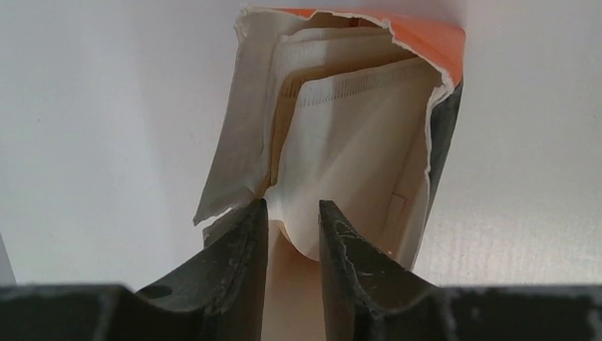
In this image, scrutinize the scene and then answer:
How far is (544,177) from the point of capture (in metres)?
0.214

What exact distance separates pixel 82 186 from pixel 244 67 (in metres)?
0.281

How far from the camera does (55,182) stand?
35.0 cm

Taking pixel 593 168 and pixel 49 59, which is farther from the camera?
pixel 49 59

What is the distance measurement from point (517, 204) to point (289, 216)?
131 millimetres

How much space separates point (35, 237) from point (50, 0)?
0.709ft

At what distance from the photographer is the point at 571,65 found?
19.3 centimetres

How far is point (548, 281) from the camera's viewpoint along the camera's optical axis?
0.764ft

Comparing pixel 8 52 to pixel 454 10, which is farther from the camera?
pixel 8 52

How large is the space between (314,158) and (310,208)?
0.081ft

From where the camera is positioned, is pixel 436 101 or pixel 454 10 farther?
pixel 454 10

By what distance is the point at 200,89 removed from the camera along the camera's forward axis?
0.268 meters

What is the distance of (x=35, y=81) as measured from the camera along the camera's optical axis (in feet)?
1.044

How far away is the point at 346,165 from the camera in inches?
6.84

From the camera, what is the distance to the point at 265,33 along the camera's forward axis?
4.41 inches

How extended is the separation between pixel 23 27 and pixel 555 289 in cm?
36.7

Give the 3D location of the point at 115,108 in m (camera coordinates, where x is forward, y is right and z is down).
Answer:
(0.299, -0.131, -0.044)

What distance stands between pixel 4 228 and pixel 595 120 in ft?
1.542

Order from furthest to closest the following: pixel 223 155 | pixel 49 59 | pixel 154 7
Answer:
pixel 49 59 → pixel 154 7 → pixel 223 155

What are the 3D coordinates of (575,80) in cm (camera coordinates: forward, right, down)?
(19.4, 12.6, -4.1)

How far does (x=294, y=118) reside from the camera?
13.9 centimetres

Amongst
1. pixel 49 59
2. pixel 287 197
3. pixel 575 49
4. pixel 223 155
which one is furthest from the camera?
pixel 49 59

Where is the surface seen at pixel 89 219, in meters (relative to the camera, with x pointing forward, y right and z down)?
(0.351, -0.174, 0.040)
